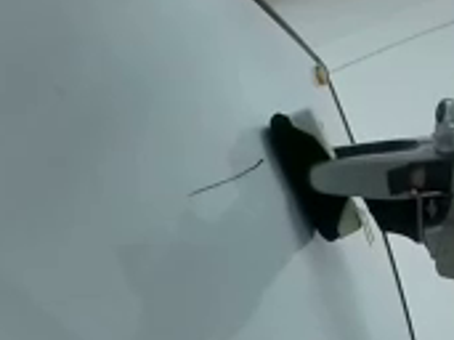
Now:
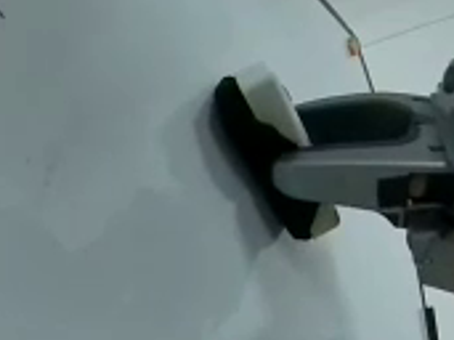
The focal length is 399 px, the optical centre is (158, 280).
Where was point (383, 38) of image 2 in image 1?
[350, 63]
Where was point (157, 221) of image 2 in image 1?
out of view
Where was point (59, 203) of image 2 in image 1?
out of view
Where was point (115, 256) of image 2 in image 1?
out of view
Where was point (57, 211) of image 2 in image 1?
out of view
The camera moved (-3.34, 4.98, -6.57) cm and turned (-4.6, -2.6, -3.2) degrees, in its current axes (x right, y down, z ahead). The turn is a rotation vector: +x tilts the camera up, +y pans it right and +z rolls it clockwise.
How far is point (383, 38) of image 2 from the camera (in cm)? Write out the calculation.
Match in image 1: (350, 63)
Lens distortion: too large to triangulate
Depth ~ 158.6 cm
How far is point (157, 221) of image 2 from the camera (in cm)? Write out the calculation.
Match in image 1: out of view, so can't triangulate
Depth ~ 18.5 cm
